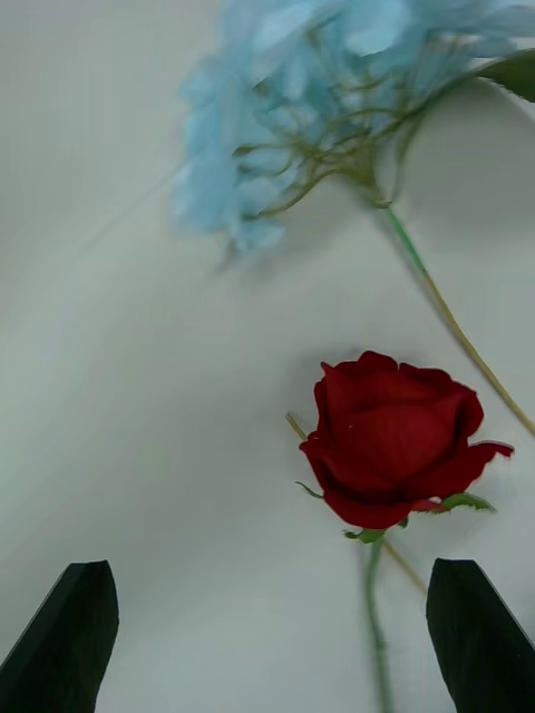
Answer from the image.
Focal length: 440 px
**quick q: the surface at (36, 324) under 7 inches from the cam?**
no

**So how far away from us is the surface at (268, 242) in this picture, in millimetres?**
approx. 248 millimetres

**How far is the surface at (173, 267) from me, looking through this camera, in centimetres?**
approx. 27 centimetres

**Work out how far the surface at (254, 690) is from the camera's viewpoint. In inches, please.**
approx. 10 inches

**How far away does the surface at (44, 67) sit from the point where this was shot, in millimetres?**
approx. 296 millimetres

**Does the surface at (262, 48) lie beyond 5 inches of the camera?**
yes

